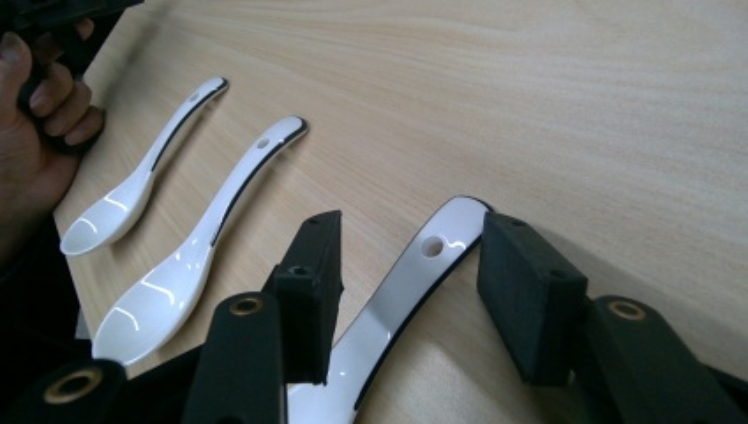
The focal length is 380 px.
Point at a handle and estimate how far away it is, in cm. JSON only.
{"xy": [286, 129], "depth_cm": 17.2}
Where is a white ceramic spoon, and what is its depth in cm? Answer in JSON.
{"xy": [320, 403], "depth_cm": 11.2}
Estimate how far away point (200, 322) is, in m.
0.17
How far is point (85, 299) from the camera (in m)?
0.24
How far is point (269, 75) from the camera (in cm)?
21.1
